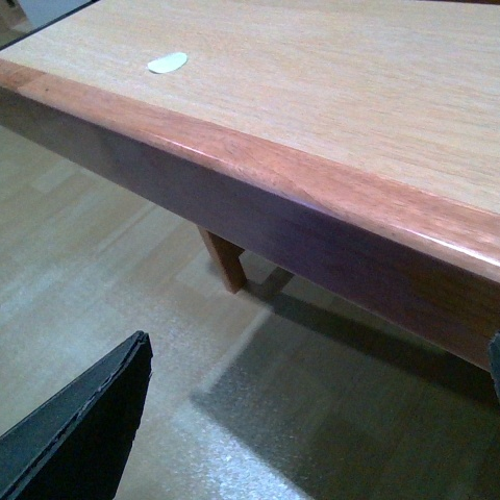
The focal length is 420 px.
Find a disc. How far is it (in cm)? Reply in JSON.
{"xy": [166, 63], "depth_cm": 25.4}
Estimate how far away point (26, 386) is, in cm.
92.8
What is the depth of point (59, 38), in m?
0.322
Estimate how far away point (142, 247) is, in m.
1.157
